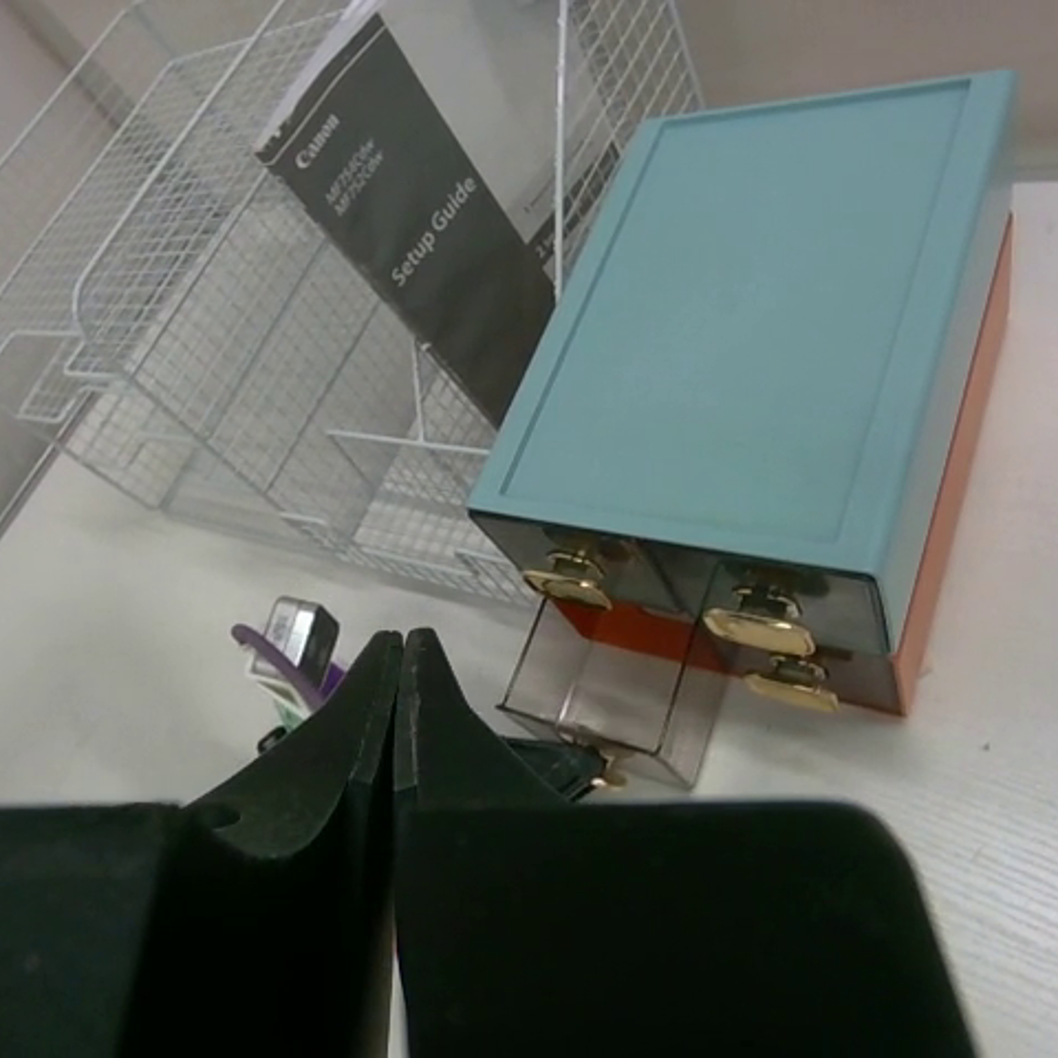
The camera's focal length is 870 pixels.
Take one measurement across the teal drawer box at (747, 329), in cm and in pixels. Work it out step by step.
Actual size ~ 24.0 cm
Endpoints: (673, 614), (807, 100)
Apparent size = sqrt((807 - 673)**2 + (614 - 100)**2) = 531 px
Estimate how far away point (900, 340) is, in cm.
30.7
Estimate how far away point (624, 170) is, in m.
0.422
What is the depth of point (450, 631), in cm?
52.7
